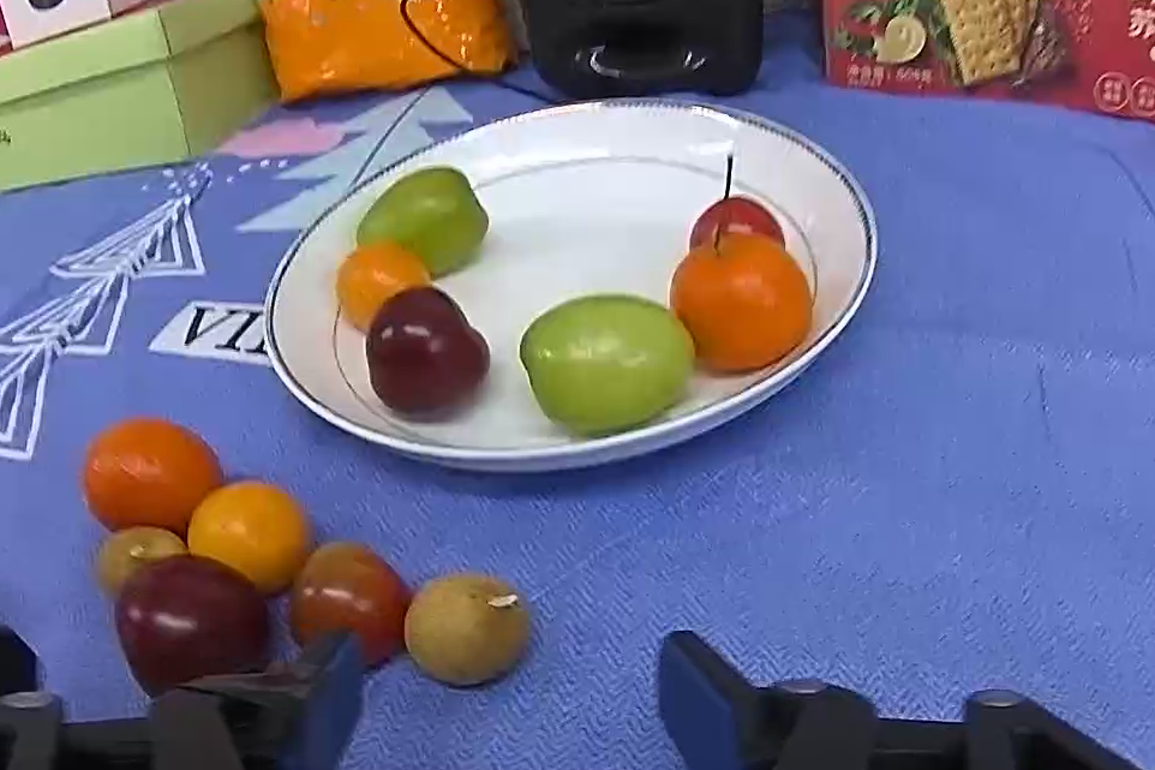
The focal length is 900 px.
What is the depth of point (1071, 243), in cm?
27.6
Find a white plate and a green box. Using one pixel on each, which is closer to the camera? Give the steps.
White plate: at (593, 198), depth ≈ 34.1 cm
Green box: at (153, 84), depth ≈ 44.0 cm
Depths: 34.1 < 44.0
Answer: white plate
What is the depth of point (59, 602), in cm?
22.7
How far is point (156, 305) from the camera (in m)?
0.347
